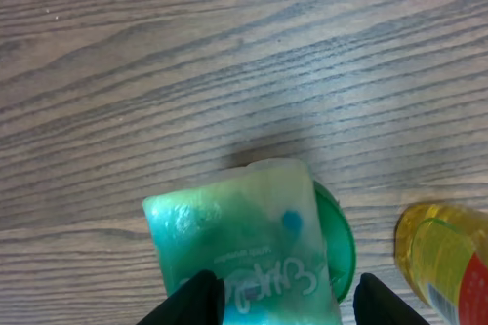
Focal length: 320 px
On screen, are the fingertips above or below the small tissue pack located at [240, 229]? In the picture, the fingertips are below the small tissue pack located at [240, 229].
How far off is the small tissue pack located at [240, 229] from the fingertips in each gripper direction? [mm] Go 12 millimetres to the left, 18 millimetres up and 5 millimetres forward.
